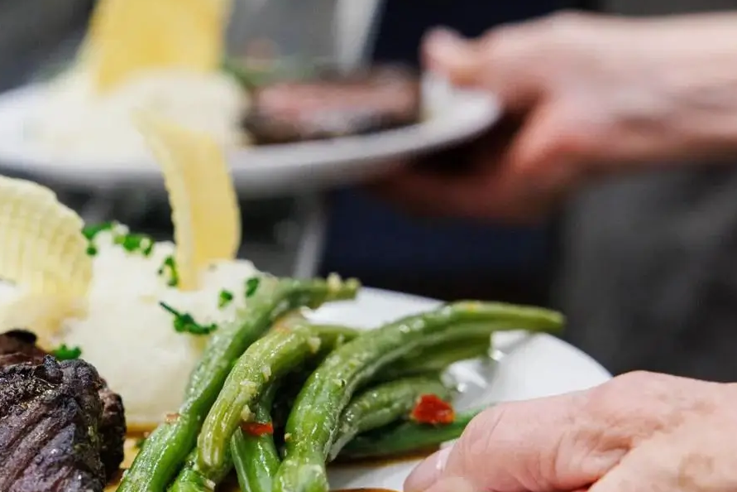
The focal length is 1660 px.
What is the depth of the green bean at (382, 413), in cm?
43.9
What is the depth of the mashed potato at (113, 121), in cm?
79.2
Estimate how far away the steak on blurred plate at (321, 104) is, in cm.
77.7
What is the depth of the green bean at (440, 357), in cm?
47.4
